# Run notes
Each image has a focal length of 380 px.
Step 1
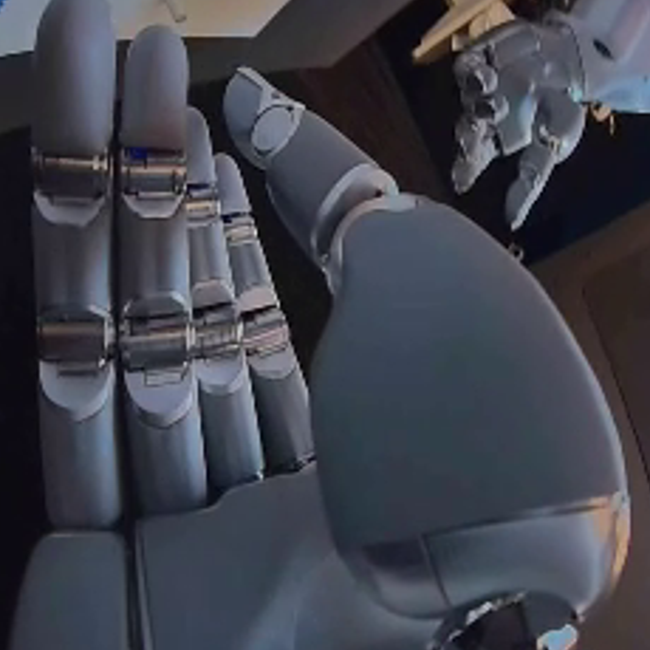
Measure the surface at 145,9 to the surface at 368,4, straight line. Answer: 420 mm
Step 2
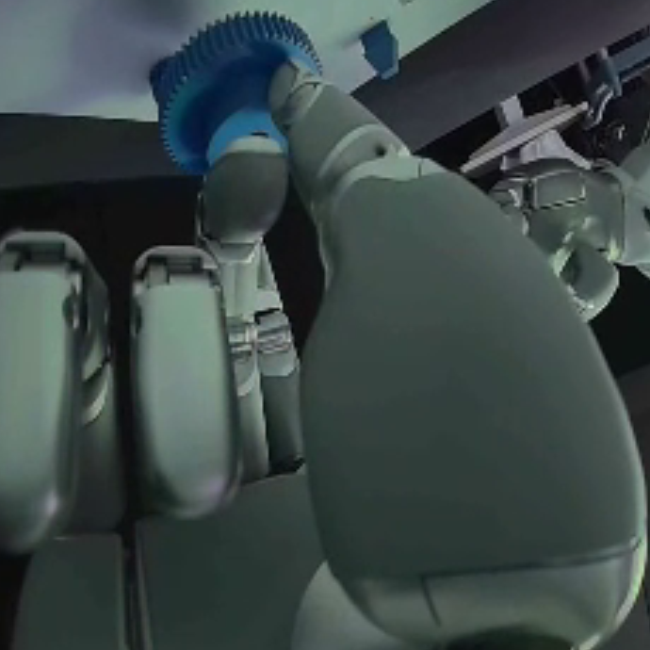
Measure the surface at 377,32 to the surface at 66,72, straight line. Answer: 166 mm
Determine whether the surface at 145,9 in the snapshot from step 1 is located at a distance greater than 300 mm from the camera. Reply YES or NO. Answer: NO
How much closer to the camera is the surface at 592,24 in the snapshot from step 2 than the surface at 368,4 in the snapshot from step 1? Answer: 173 mm
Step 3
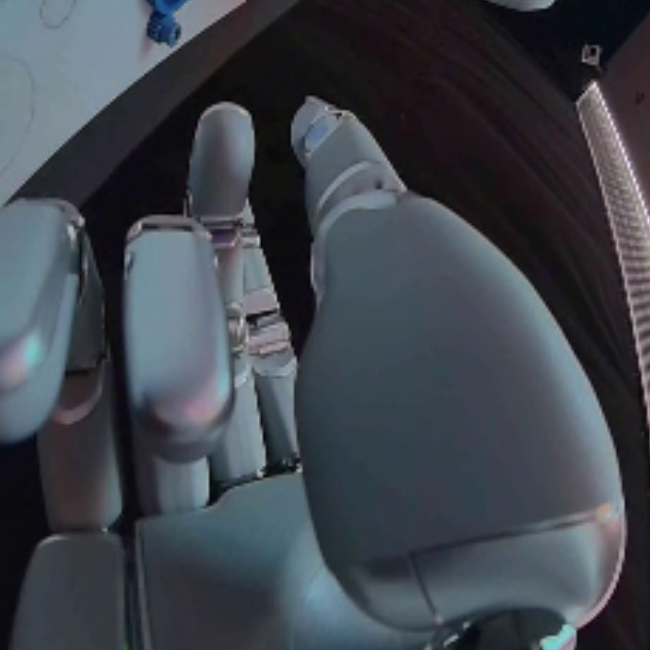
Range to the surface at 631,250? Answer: 1407 mm
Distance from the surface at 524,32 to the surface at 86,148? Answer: 2790 mm
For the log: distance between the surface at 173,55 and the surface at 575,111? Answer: 2788 mm
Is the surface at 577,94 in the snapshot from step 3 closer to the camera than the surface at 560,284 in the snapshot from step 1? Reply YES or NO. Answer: YES
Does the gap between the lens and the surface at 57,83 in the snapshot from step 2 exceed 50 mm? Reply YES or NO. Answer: YES
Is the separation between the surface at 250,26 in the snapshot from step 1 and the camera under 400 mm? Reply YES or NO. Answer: YES
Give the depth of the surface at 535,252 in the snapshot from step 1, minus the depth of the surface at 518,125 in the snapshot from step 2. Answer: 1509 mm
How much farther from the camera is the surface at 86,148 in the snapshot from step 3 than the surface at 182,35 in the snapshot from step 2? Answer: 119 mm
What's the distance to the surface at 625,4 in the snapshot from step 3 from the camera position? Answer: 1869 mm
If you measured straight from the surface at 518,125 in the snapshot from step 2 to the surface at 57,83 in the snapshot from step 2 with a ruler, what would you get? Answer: 1602 mm
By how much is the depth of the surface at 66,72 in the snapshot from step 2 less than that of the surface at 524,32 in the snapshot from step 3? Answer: 1930 mm
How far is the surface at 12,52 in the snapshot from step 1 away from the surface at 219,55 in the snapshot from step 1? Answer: 250 mm
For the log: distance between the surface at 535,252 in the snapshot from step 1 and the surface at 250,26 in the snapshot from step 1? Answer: 3110 mm
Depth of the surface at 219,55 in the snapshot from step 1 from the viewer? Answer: 349 mm
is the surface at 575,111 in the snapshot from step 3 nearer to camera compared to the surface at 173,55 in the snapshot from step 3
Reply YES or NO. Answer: NO
